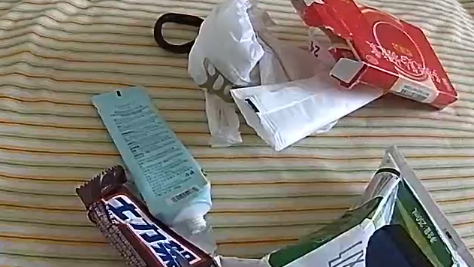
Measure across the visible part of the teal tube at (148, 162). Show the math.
True span ≈ 3.6 cm
Opposite edges: (129, 176), (180, 140)
Span in the image = √((180 − 129)² + (176 − 140)²) = 62 px
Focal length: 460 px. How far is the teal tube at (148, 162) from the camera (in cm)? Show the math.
Distance = focal length × true span / span in the image = 460 × 3.6 / 62 = 26.7 cm
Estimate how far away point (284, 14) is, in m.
0.374
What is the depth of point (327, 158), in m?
0.286
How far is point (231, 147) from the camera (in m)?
0.282
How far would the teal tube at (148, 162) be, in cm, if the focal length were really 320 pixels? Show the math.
Distance = focal length × true span / span in the image = 320 × 3.6 / 62 = 18.6 cm
